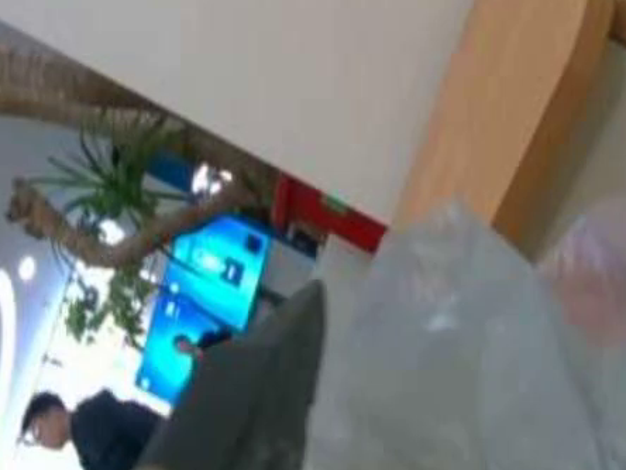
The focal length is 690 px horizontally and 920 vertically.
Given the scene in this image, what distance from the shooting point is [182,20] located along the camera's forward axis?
0.749m

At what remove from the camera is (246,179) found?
53.10 inches

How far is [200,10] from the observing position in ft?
2.420

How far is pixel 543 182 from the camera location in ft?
0.959

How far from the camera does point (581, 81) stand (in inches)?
10.43

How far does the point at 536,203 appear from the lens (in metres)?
0.315

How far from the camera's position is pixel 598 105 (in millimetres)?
284
